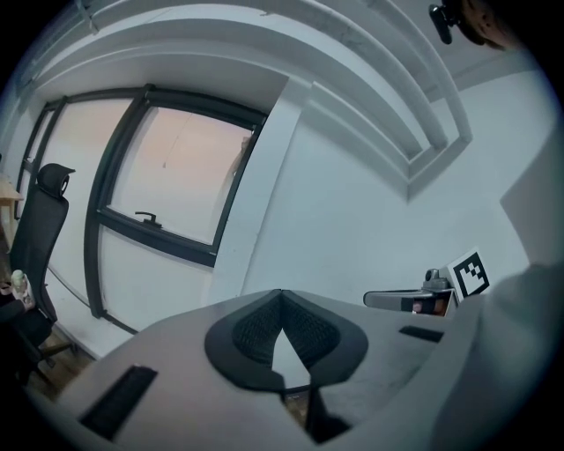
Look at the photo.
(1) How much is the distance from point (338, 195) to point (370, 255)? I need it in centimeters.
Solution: Straight line: 38.7 centimeters.
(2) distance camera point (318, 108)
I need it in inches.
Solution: That's 20.1 inches.
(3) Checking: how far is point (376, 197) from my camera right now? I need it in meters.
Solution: It's about 0.635 meters away.
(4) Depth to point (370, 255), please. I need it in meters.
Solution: About 0.638 meters.
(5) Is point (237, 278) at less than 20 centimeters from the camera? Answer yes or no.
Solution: No.
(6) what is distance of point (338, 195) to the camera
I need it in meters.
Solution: 0.555 meters or so.
